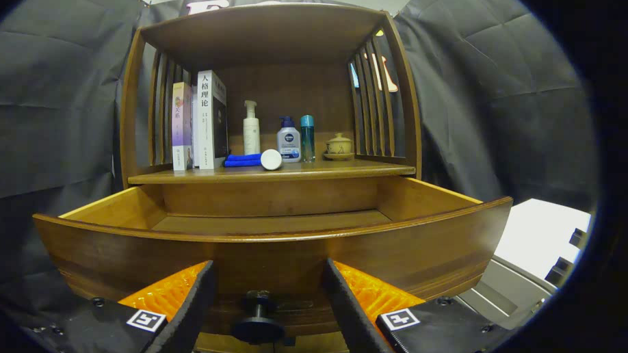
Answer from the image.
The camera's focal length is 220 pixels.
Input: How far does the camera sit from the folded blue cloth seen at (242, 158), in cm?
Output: 50.7 centimetres
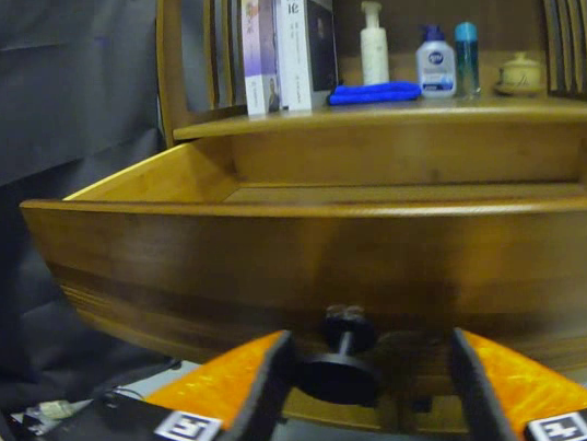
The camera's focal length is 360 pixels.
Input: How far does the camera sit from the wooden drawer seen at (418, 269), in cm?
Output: 14.0 centimetres
